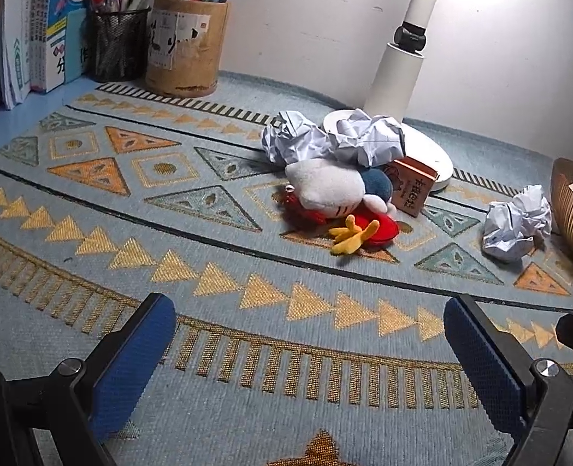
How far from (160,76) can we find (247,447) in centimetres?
37.5

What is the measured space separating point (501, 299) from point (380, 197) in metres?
0.128

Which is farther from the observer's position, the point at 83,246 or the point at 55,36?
the point at 55,36

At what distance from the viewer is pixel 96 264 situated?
0.572 ft

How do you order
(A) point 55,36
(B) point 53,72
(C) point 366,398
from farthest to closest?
(B) point 53,72
(A) point 55,36
(C) point 366,398

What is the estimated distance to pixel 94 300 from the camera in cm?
15.7

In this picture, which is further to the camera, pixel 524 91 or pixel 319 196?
pixel 524 91

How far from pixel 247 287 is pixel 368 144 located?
0.133 metres

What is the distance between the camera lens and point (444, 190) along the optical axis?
1.073 ft

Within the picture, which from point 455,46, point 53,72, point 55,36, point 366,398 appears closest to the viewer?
point 366,398

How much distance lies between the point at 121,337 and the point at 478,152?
49.6cm

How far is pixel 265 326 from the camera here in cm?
17.3

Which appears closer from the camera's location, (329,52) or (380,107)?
(380,107)

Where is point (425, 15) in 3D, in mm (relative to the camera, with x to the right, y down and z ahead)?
(147, -229, 280)

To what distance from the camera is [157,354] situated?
99 mm

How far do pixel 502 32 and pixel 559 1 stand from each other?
0.386ft

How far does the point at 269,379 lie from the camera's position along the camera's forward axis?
0.494 ft

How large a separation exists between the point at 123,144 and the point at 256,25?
0.245m

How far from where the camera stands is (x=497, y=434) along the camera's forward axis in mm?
136

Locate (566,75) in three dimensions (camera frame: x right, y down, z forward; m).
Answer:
(0.418, -0.225, 0.327)

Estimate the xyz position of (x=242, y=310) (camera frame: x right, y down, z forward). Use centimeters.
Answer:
(-2.4, 4.2, 17.7)

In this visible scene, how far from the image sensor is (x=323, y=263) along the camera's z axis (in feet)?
0.709

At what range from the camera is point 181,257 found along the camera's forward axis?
0.638 feet
